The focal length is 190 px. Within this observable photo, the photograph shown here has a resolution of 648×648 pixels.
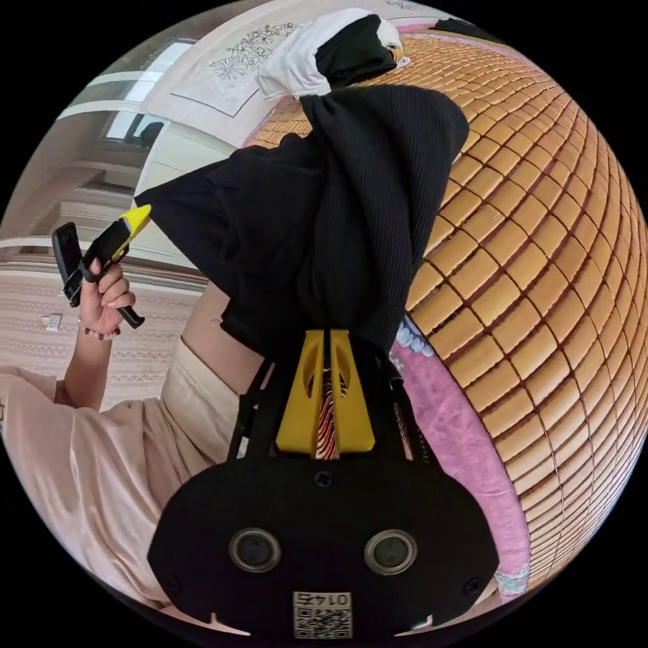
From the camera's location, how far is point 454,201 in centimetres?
11.2

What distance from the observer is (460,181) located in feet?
0.353
